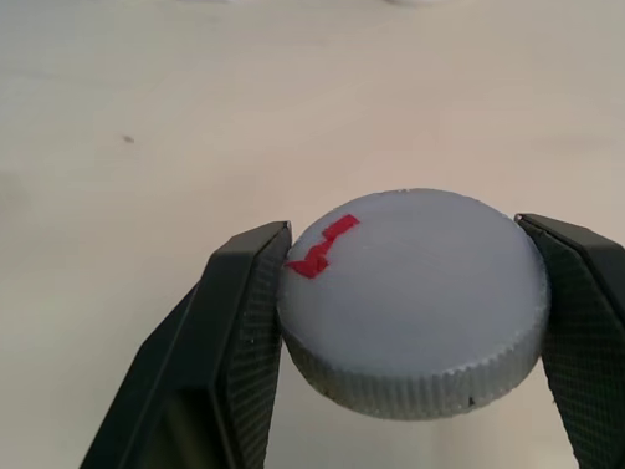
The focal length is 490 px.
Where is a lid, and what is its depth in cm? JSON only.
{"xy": [413, 299], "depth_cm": 7.8}
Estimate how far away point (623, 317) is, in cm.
6.3
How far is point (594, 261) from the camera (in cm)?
7.2
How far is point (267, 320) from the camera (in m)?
0.078
